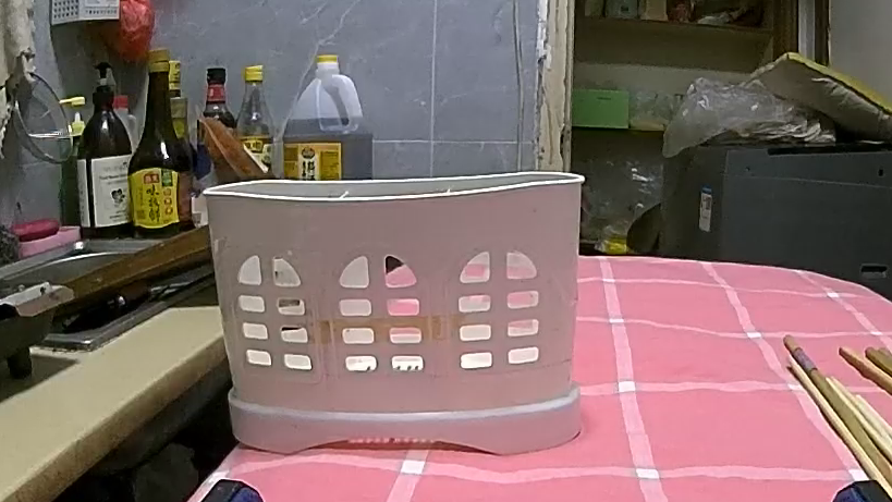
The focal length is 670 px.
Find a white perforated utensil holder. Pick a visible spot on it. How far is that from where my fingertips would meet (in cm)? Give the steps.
Where the fingertips would meet: at (539, 471), depth ≈ 13.1 cm
White perforated utensil holder: at (382, 311), depth ≈ 29.7 cm
Ahead = object depth - fingertip depth = 29.7 - 13.1 = 16.6 cm
Right of the fingertips ≈ -7.1 cm
Down from the fingertips ≈ -2.8 cm
Total distance = sqrt(ahead^2 + right^2 + down^2) = sqrt(16.6^2 + (-7.1)^2 + (-2.8)^2) = 18.3 cm
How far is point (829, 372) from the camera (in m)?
0.423
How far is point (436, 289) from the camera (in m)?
0.297
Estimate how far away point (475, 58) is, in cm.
97.0
